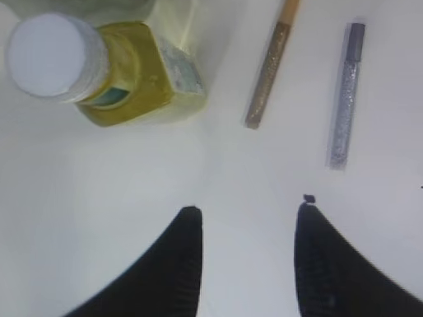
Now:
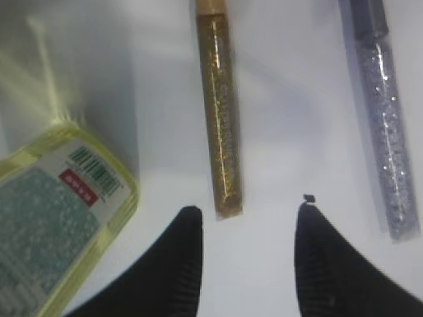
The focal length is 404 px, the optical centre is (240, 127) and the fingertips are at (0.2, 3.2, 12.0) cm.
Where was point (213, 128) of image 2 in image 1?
[263, 74]
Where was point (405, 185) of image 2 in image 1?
[345, 138]
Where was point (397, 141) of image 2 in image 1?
[348, 112]
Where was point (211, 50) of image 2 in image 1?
[278, 39]
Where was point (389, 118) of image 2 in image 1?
[348, 100]
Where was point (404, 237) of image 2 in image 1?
[336, 166]
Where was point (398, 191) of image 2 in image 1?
[341, 138]
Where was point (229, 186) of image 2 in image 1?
[258, 109]
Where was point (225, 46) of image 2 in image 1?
[285, 40]
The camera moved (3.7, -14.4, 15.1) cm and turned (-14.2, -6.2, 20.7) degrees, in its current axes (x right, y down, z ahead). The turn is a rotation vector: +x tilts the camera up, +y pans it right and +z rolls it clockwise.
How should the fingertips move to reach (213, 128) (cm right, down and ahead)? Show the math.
In image 1: (263, 74)
Lens distortion: small
Without the rotation = (263, 74) rotated by (14.2, 6.2, -20.7) degrees = (269, -46)
Disparity in y = -46 − 128 = -174 px
Pixels from centre = -46 − 127 = -173 px
Depth = (focal length × move down − pixels from centre × move ahead) ÷ disparity = (404 × (-14.4) − (-173) × 15.1) ÷ (-174) = (-5817.6 − (-2612.3)) ÷ (-174) = -3205.3 ÷ (-174) = 18.4 cm
Right of the camera = (x − centre x) × depth ÷ focal length = (213 − 240) × 18.4 ÷ 404 = -1.2 cm
Down from the camera = (y − centre y) × depth ÷ focal length = (128 − 127) × 18.4 ÷ 404 = 0.0 cm
Offset = (right, down, depth) − fingertips = (-1.2, 0.0, 18.4) − (0.2, 3.2, 12.0) = (-1.4, -3.2, 6.4) cm
Between the fingers? no
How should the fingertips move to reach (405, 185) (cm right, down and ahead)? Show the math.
In image 1: (345, 138)
Lens distortion: small
Without the rotation = (345, 138) rotated by (14.2, 6.2, -20.7) degrees = (375, -12)
Disparity in y = -12 − 185 = -197 px
Pixels from centre = -12 − 127 = -139 px
Depth = (focal length × move down − pixels from centre × move ahead) ÷ disparity = (404 × (-14.4) − (-139) × 15.1) ÷ (-197) = (-5817.6 − (-2098.9)) ÷ (-197) = -3718.7 ÷ (-197) = 18.9 cm
Right of the camera = (x − centre x) × depth ÷ focal length = (405 − 240) × 18.9 ÷ 404 = 7.7 cm
Down from the camera = (y − centre y) × depth ÷ focal length = (185 − 127) × 18.9 ÷ 404 = 2.7 cm
Offset = (right, down, depth) − fingertips = (7.7, 2.7, 18.9) − (0.2, 3.2, 12.0) = (7.5, -0.5, 6.9) cm
Between the fingers? no
